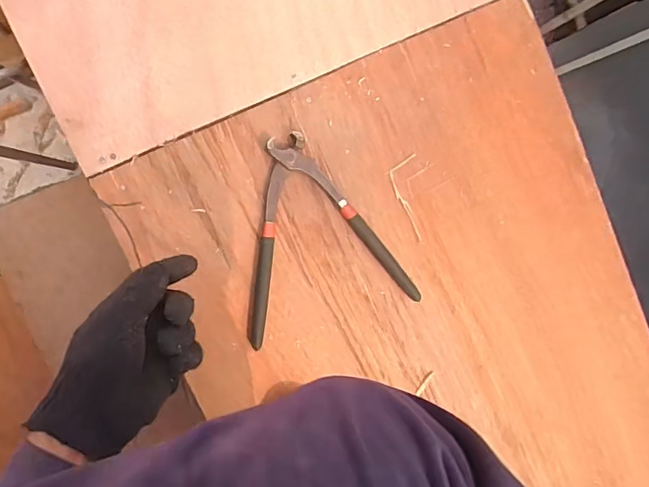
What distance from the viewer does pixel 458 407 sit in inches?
22.08

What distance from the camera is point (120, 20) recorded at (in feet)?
1.528

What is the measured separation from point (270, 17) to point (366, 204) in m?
0.220

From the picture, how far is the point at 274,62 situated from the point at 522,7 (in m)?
0.289

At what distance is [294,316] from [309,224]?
101 mm

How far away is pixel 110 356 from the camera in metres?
0.335

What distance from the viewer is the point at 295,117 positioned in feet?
1.641

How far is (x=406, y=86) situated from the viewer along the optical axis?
51.9 cm

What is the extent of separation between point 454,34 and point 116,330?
17.90 inches

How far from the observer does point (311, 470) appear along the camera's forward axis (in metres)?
0.137

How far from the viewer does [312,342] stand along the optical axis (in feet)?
1.723

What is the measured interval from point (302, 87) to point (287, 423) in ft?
1.348

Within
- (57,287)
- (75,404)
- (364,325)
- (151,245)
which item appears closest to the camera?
(75,404)

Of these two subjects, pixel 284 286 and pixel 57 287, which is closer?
pixel 284 286

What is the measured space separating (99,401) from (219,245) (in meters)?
0.205

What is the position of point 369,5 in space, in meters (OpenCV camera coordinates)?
(0.047, -0.254, 0.506)

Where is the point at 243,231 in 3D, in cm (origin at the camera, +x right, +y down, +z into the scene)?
(-8.5, -1.3, 49.9)

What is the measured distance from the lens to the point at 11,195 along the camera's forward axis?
655mm

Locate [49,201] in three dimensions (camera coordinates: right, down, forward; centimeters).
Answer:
(-37.8, -5.8, 64.8)

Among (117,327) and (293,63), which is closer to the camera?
(117,327)

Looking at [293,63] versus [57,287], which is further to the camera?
[57,287]

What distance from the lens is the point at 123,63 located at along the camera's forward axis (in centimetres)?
46.8

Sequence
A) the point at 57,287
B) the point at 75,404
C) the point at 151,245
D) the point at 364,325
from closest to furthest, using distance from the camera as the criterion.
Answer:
the point at 75,404, the point at 151,245, the point at 364,325, the point at 57,287
